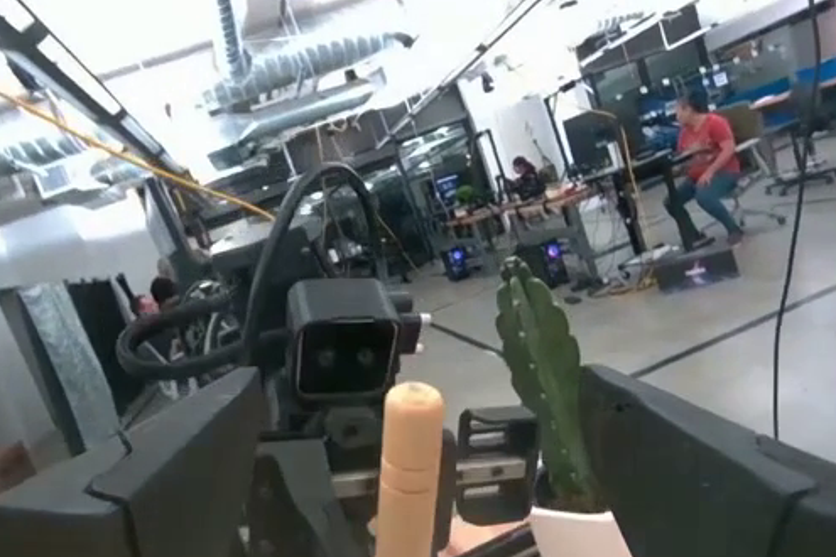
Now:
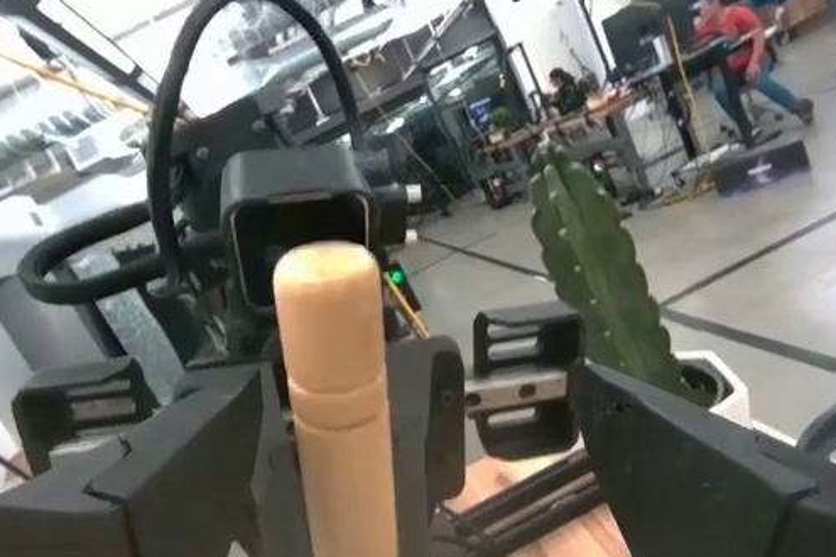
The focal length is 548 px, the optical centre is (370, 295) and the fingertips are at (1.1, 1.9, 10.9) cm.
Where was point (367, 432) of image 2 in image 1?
[424, 497]
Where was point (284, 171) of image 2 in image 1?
[338, 299]
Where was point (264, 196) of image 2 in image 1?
[328, 319]
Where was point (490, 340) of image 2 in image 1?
[471, 431]
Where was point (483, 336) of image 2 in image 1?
[467, 427]
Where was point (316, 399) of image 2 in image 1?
[401, 474]
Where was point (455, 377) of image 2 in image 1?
[449, 461]
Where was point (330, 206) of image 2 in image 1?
[370, 326]
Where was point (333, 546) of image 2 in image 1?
out of view
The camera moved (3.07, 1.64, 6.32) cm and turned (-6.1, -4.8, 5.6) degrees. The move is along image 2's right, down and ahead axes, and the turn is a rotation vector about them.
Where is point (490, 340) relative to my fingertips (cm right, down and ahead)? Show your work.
Match in image 1: (471, 431)
Lens distortion: small
With the camera's turn undone = (471, 431) rotated by (6.1, 4.8, -5.6) degrees = (527, 360)
Shift in x = 527 - 490 = 37 px
Pixels from centre = 527 - 370 = 157 px
Depth = (focal length * move right - pixels from centre * move ahead) / shift = (548 * 3.07 - 157 * 6.32) / 37 = (1682.36 - 992.24) / 37 = 690.12 / 37 = 18.7 cm
Right of the camera = (x - centre x) * depth / focal length = (490 - 370) * 18.7 / 548 = 4.1 cm
Down from the camera = (y - centre y) * depth / focal length = (340 - 295) * 18.7 / 548 = 1.5 cm
Offset = (right, down, depth) - fingertips = (4.1, 1.5, 18.7) - (1.1, 1.9, 10.9) = (3.0, -0.4, 7.8) cm
Would closing now pinch that exact spot? no
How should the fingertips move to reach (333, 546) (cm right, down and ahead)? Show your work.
Match in image 1: out of view, so can't triangulate
Depth by eye ~ 10.0 cm
Right of the camera = (x - centre x) * depth / focal length = (333 - 370) * 10.0 / 548 = -0.7 cm
Down from the camera = (y - centre y) * depth / focal length = (546 - 295) * 10.0 / 548 = 4.6 cm
Offset = (right, down, depth) - fingertips = (-0.7, 4.6, 10.0) - (1.1, 1.9, 10.9) = (-1.8, 2.7, -0.9) cm
Would closing now pinch that exact spot? no
